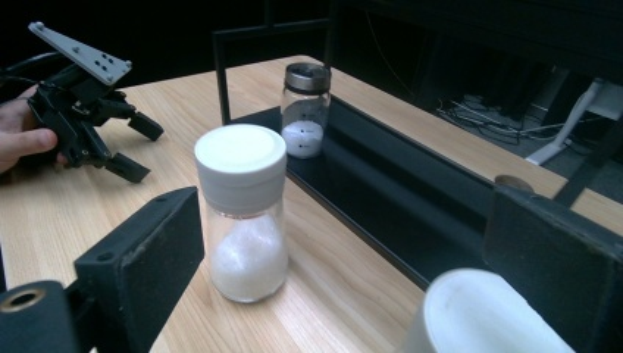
| width of the small metal-lidded jar in scene | 5.3 cm. |
| length estimate for the small metal-lidded jar | 10.6 cm. |
| the small metal-lidded jar depth | 34.6 cm. |
